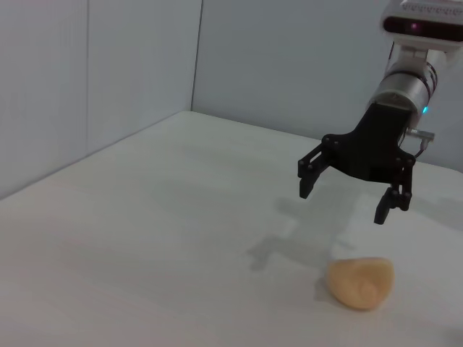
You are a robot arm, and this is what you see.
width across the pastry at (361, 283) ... 2.6 inches
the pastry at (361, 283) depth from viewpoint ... 16.8 inches
